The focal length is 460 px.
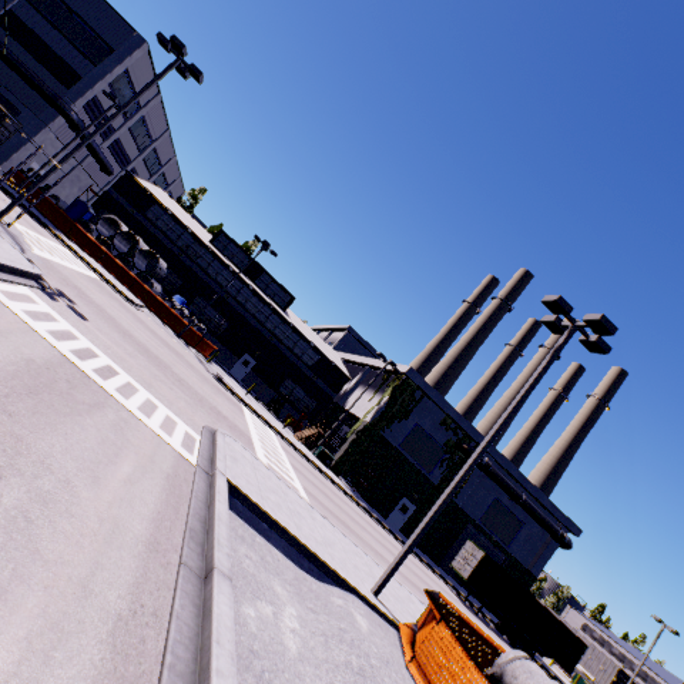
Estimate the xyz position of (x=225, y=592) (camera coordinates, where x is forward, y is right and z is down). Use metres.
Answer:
(6.19, -1.54, 3.21)

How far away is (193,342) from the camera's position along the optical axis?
35501mm

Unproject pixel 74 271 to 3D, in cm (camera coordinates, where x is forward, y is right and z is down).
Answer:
(2222, -1359, -364)

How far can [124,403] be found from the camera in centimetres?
1054

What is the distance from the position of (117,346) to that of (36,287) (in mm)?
3157

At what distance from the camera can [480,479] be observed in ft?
137

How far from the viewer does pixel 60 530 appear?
5.01 meters

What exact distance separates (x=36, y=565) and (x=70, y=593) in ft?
1.37

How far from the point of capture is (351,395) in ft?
158

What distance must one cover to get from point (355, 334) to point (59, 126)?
45.6 metres

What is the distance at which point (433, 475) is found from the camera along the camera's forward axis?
133 ft

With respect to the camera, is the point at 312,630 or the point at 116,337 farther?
the point at 116,337

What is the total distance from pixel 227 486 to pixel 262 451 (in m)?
10.8

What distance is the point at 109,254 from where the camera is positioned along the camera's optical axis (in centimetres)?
3318

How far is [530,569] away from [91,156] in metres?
52.9

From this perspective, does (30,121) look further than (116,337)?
Yes

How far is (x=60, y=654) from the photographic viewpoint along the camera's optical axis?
3.78 m

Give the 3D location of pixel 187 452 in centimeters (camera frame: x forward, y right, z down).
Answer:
(1129, -383, 265)

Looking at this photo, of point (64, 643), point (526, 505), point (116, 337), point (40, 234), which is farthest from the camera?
point (526, 505)

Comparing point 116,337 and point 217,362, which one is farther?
point 217,362

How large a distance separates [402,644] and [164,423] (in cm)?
787

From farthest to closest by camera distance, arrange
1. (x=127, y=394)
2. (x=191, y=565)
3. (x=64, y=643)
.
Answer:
(x=127, y=394) → (x=191, y=565) → (x=64, y=643)

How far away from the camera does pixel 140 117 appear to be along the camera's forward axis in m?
41.5
